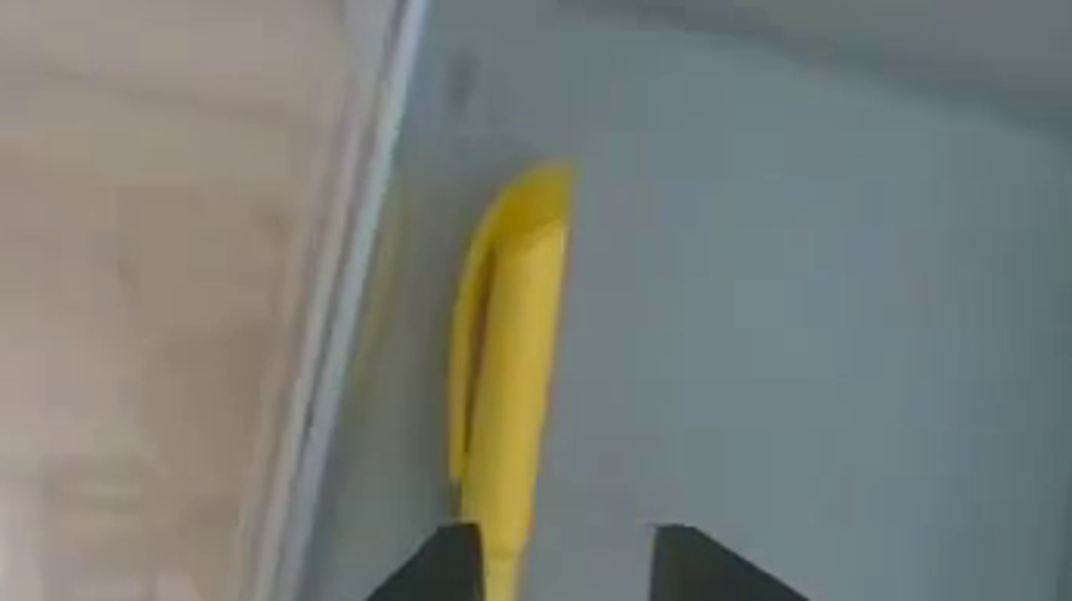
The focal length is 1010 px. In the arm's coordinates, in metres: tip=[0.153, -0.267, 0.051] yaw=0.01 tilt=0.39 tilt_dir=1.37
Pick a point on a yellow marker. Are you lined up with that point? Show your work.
Yellow marker: pixel (509, 342)
Spot straight below the gripper: (509, 514)
Offset right in the picture ≈ -0.002 m
Offset up in the picture ≈ 0.028 m
Picture right, in the arm's axes = (cos(yaw), sin(yaw)) = (cos(0.01), sin(0.01)) = (1.000, 0.010)
Picture up, in the arm's axes = (-sin(yaw), cos(yaw)) = (-0.010, 1.000)
Move = offset right * picture right + offset up * picture up = -0.002 * (1.000, 0.010) + 0.028 * (-0.010, 1.000) = (-0.002, 0.028) m
New position = tip + move = (0.153, -0.267) + (-0.002, 0.028) = (0.151, -0.239) m
Length of the move = sqrt((-0.002)^2 + 0.028^2) = 0.028 m
Lined up (within 0.02 m)? 0.028 >= 0.02, so no
